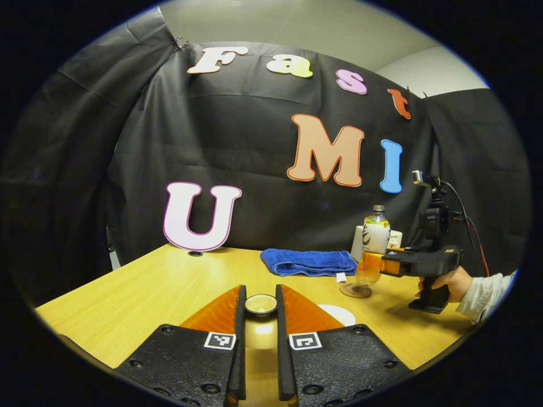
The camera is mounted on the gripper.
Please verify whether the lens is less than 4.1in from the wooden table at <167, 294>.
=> nope
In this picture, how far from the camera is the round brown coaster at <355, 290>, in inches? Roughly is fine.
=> Around 14in.
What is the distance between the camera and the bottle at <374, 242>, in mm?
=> 288mm.
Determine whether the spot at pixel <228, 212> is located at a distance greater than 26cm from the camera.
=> yep
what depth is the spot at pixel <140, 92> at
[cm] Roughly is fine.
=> Around 46cm.
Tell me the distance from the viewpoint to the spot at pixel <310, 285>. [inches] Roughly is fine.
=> 15in, roughly.
